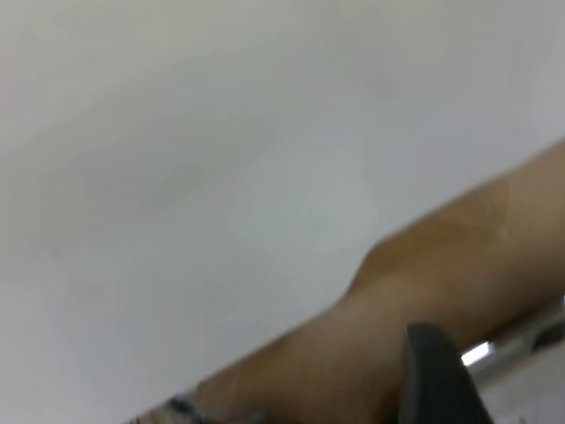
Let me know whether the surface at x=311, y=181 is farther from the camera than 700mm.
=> nope
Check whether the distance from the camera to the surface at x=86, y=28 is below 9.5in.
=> nope
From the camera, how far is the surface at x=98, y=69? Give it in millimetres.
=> about 482mm
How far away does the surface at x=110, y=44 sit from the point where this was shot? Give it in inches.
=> about 19.1in
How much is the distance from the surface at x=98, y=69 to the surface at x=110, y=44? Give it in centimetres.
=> about 2.2cm
